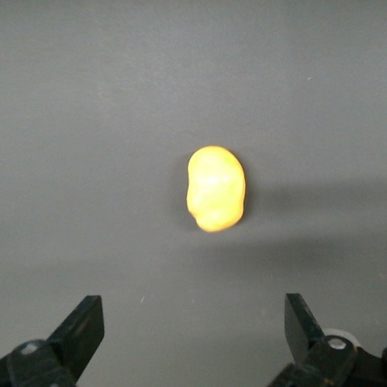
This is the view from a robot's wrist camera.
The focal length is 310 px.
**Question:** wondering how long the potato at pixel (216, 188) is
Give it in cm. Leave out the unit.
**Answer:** 9.4

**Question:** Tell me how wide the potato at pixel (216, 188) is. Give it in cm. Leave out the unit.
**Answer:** 6.3

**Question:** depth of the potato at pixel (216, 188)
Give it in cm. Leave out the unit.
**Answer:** 33.1

